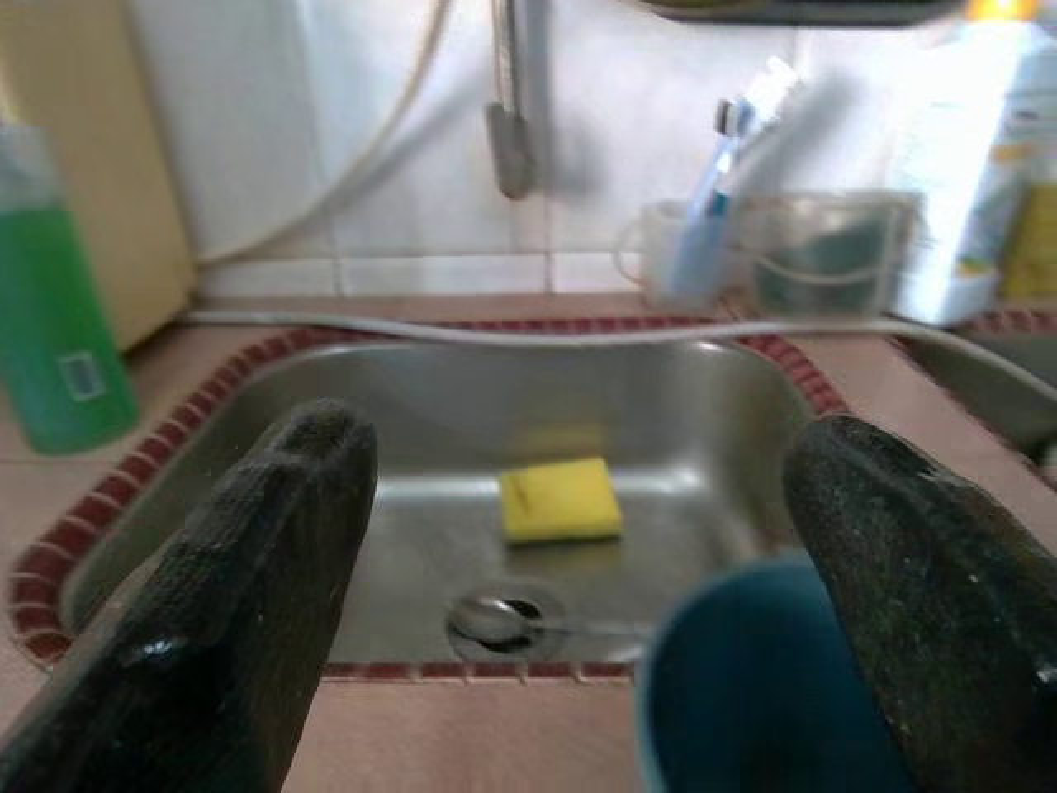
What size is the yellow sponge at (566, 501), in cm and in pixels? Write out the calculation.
True span ≈ 9.1 cm
Edge pixels: (504, 509), (614, 496)
Span in pixels = √((614 − 504)² + (509 − 496)²) = 111 px
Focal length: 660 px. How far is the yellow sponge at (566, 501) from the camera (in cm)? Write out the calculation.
Depth = focal length × true span ÷ span in pixels = 660 × 9.1 ÷ 111 = 54.1 cm
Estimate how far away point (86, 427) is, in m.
0.372
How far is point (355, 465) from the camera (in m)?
0.091
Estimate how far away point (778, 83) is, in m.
0.443
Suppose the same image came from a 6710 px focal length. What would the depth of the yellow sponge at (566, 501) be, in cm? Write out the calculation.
Depth = focal length × true span ÷ span in pixels = 6710 × 9.1 ÷ 111 = 550.1 cm
